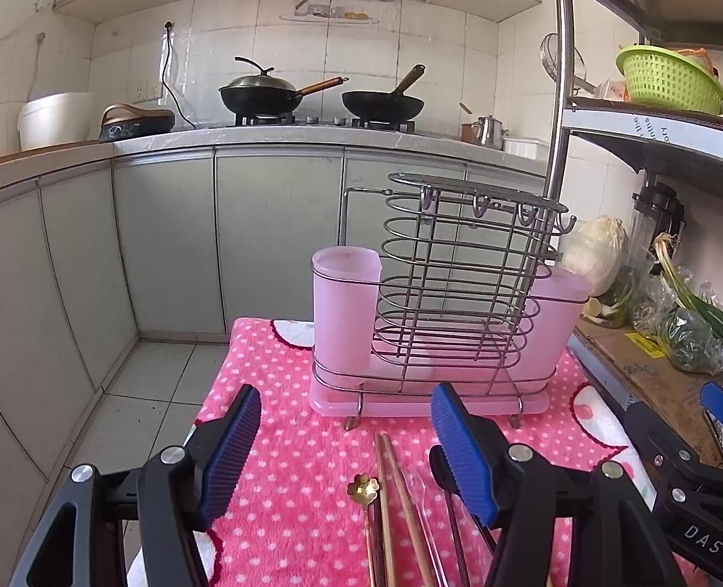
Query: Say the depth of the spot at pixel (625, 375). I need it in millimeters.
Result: 381 millimeters
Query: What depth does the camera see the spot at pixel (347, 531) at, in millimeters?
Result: 218 millimeters
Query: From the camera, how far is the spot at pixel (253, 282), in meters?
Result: 1.080 meters
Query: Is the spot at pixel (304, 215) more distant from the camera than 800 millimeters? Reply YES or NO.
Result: YES
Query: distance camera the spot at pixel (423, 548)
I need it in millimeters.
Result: 203 millimeters
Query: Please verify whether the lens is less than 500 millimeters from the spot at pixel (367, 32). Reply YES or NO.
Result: NO
